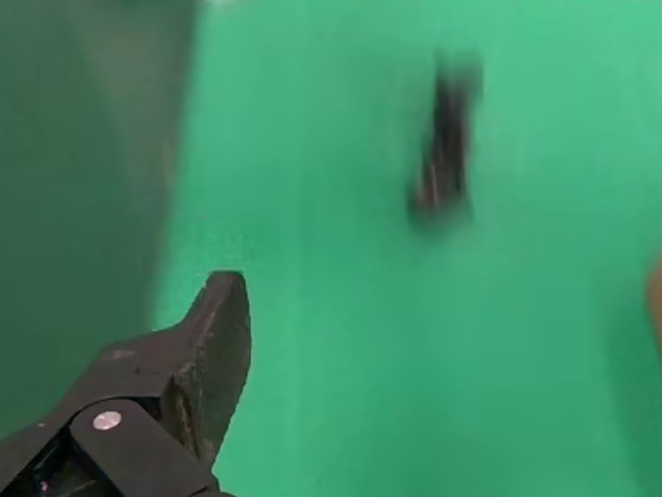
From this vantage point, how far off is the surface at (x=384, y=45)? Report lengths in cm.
71.8 centimeters.
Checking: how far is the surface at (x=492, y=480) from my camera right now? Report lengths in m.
0.454 meters.
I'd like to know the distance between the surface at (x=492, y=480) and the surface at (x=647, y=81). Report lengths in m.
0.435 meters.
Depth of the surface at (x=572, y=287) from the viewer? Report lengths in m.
0.539 meters.
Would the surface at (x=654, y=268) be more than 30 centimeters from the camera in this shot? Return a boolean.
True
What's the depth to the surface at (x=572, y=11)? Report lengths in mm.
755 millimeters.
